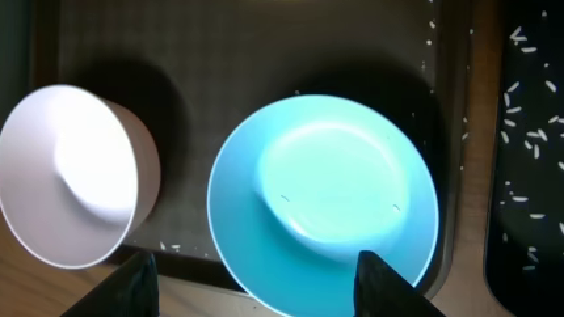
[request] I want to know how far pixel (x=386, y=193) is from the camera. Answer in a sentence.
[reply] The estimated depth of pixel (x=386, y=193) from the camera is 25.3 centimetres.
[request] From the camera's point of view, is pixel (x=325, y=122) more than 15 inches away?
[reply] No
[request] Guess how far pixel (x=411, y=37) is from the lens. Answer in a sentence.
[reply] In this image, the depth of pixel (x=411, y=37) is roughly 24.5 centimetres.
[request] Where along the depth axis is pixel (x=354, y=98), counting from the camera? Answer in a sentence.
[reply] Along the camera's viewing axis, pixel (x=354, y=98) is 25.8 centimetres out.
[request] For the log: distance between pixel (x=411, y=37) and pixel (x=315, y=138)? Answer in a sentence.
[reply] The direct distance between pixel (x=411, y=37) and pixel (x=315, y=138) works out to 8.0 centimetres.
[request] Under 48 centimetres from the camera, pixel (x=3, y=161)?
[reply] Yes
